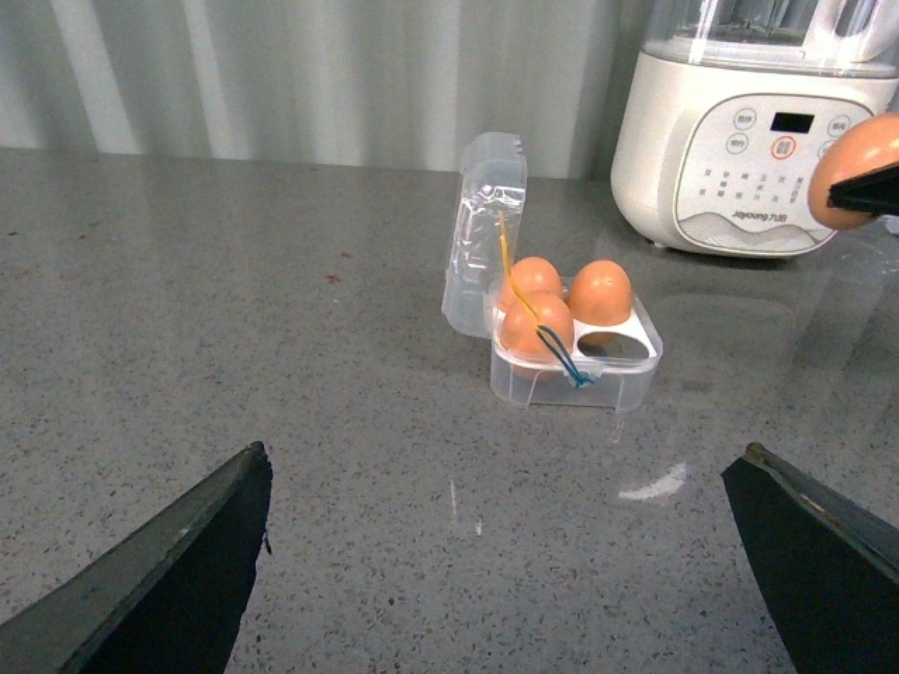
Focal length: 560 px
1. distance gripper fingertips→the egg at pixel (600, 295)? Tell me briefly.
I estimate 266 mm.
